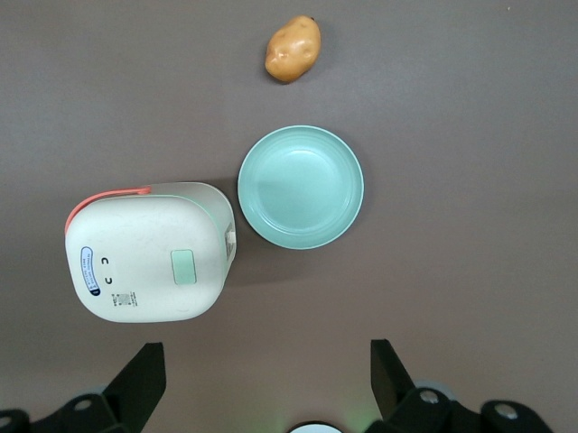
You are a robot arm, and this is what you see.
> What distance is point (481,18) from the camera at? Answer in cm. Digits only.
51.4
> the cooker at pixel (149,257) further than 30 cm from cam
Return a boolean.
true
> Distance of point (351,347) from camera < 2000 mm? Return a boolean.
true
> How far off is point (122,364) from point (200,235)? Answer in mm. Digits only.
425
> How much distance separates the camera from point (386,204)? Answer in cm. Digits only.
58.2
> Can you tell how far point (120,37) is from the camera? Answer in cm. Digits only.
52.6
